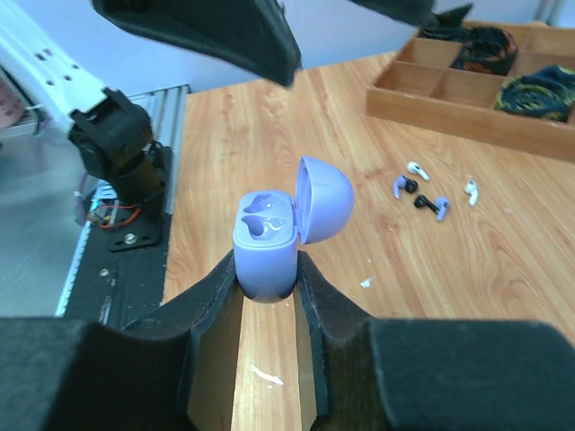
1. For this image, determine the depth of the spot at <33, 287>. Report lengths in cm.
about 43.0 cm
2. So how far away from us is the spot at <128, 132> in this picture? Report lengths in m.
about 0.404 m
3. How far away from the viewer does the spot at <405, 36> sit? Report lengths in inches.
about 26.9 in
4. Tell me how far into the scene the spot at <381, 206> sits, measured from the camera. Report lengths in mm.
about 435 mm
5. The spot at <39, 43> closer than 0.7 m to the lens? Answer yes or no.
yes
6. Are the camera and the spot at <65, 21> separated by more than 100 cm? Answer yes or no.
no
